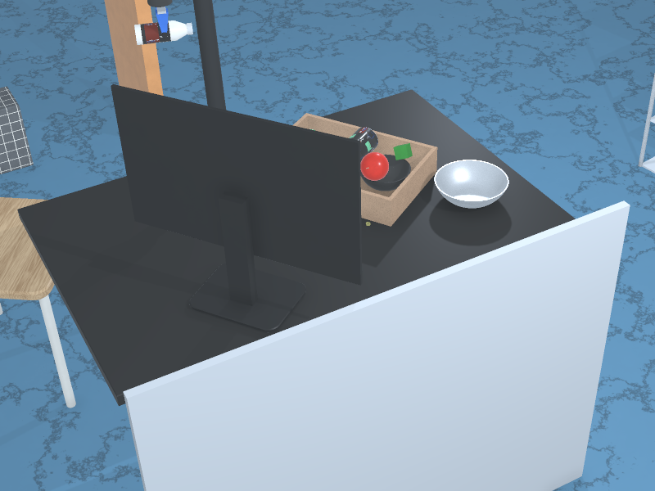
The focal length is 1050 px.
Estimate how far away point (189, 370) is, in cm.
194.6
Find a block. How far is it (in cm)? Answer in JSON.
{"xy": [403, 151], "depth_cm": 259.8}
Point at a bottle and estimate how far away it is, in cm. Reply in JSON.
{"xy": [155, 33], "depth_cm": 266.0}
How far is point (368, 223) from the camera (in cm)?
250.3
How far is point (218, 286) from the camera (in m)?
2.322
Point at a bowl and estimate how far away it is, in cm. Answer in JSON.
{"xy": [471, 182], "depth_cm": 261.1}
